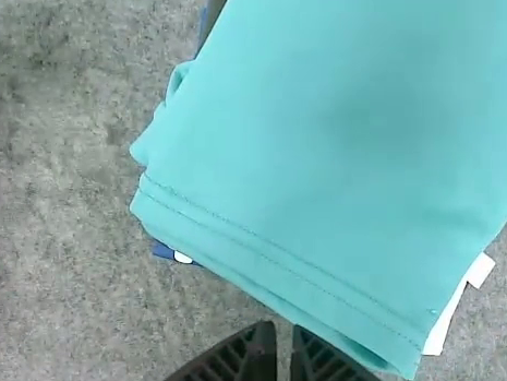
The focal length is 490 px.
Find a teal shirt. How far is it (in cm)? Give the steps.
Location: (364, 158)
Endpoints: (213, 29), (505, 222)
Size in the image = sqrt((505 - 213)**2 + (222 - 29)**2) = 350 px
Actual size ~ 14.0 cm
Distance = focal length * actual size / size in the image = 490 * 14.0 / 350 = 19.6 cm
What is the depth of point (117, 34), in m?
0.26
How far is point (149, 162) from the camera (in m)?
0.21
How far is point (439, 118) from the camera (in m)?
0.20
